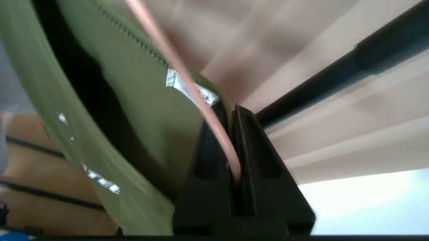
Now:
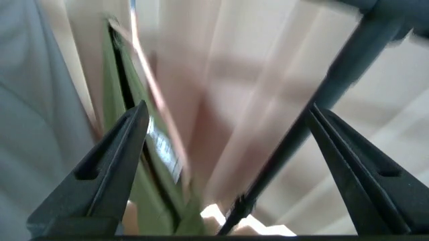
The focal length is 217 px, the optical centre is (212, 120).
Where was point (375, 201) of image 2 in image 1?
on the gripper
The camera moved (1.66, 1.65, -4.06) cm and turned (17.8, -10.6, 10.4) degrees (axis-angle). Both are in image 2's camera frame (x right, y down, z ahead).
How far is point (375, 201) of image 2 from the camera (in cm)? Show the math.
Same point in image 1: it moves with the camera, so can't triangulate
Estimated depth: about 8.7 cm
